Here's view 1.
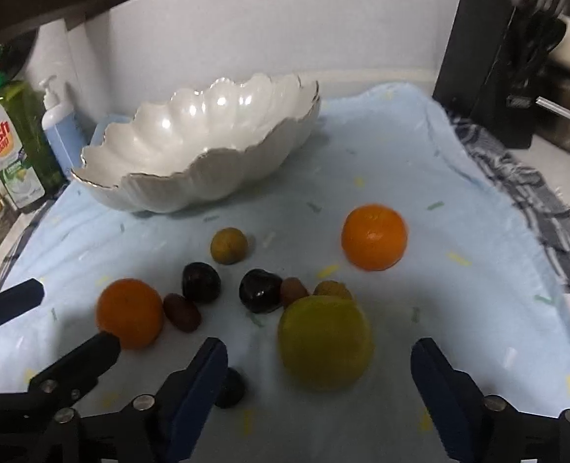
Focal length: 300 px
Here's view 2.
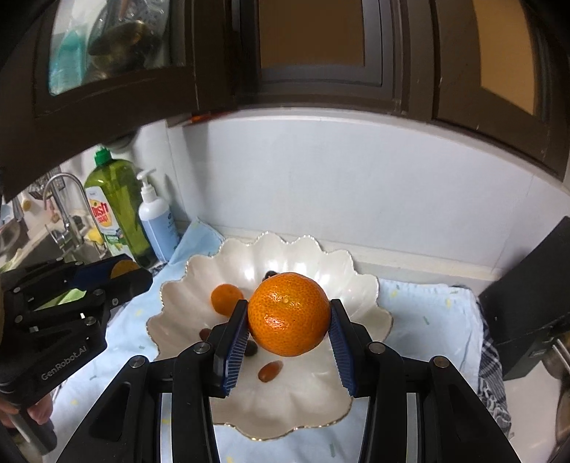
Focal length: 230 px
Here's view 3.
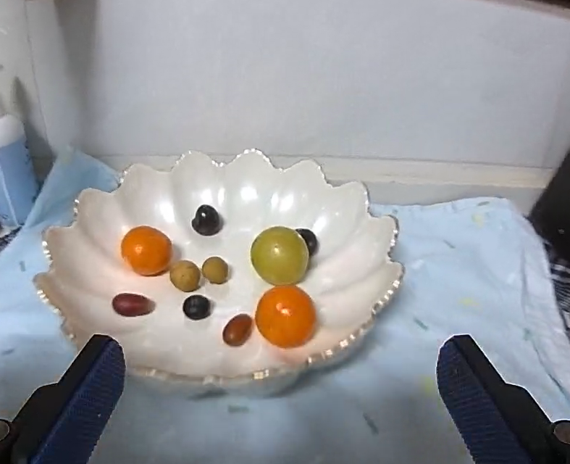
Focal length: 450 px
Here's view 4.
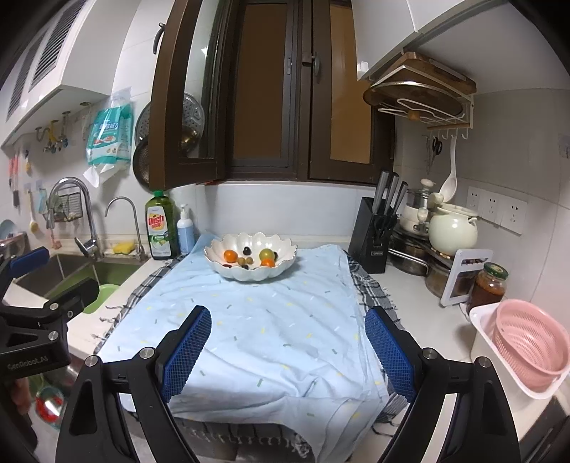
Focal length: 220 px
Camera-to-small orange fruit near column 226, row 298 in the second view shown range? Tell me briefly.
Roughly 11.1 in from the viewpoint.
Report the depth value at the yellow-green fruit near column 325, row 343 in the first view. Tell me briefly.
Estimated at 4.7 in.
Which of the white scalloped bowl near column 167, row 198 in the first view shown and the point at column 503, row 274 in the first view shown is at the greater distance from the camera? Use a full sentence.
The white scalloped bowl near column 167, row 198 in the first view shown sits farther back.
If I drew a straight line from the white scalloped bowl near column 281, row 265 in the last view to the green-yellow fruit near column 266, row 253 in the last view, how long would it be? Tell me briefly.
That's roughly 4.5 in.
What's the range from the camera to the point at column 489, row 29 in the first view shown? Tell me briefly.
Approximately 9.1 in.
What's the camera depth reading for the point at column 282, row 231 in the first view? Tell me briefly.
Close to 9.1 in.
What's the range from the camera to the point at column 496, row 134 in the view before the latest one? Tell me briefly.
17.8 in from the camera.
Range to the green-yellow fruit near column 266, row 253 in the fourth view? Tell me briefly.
Around 26.4 in.
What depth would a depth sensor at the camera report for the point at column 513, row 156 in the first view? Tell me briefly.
10.9 in from the camera.
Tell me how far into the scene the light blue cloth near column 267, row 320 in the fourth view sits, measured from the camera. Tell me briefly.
About 17.5 in.
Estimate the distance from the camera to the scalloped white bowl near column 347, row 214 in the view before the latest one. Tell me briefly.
Somewhere near 15.6 in.
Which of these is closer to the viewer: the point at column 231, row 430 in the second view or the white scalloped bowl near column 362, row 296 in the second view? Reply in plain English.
The point at column 231, row 430 in the second view, by the look of it.
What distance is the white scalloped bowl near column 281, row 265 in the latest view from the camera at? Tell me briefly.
Maybe 22.5 in.
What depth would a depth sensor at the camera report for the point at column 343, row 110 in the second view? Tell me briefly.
It's about 11.0 in away.
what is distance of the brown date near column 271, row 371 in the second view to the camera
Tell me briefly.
The depth is 8.5 in.
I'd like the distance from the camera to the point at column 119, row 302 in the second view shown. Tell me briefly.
It's about 4.3 in away.
